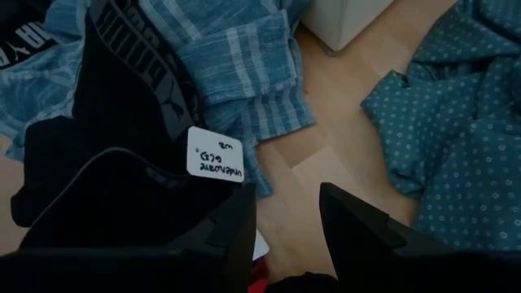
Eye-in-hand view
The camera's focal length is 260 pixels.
| lateral move to align with the white tag | Left 0.047m. |
| the white tag depth value | 0.191m. |
